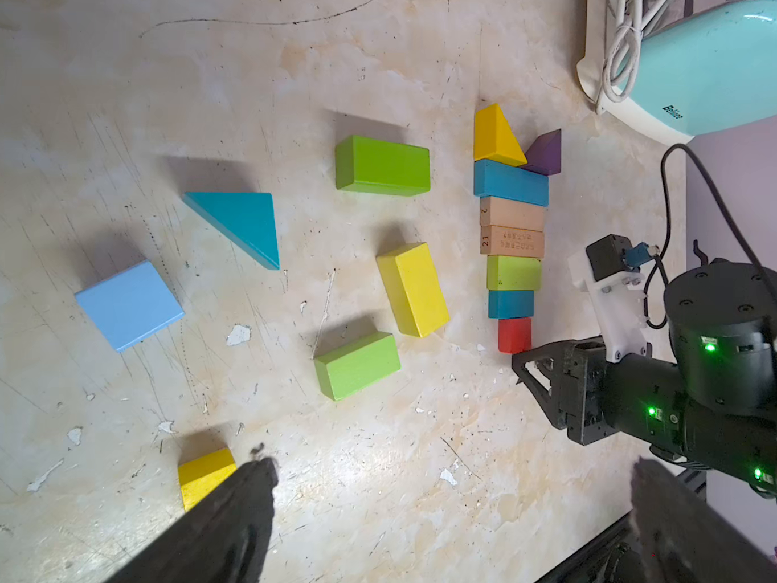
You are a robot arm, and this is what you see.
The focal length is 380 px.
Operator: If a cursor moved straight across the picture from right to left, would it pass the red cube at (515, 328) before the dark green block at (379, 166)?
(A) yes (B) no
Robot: A
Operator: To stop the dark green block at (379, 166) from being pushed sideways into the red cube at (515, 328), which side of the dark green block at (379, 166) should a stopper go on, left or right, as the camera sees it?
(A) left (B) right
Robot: B
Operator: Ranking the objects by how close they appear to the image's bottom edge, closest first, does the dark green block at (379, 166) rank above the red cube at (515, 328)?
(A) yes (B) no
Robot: B
